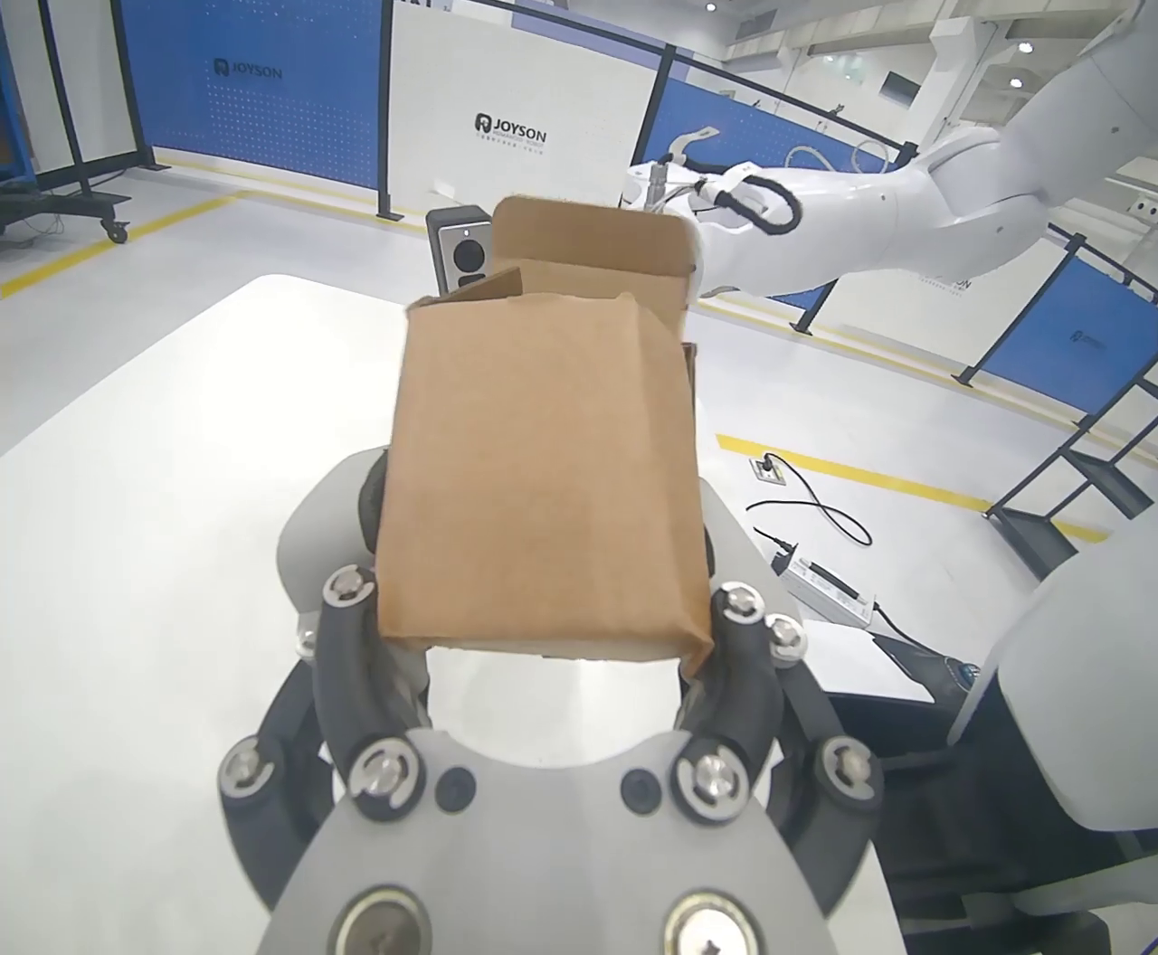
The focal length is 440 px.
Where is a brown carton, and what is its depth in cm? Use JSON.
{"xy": [540, 512], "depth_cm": 8.7}
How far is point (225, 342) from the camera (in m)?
0.412
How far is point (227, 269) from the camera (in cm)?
176.9
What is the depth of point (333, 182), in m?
2.551
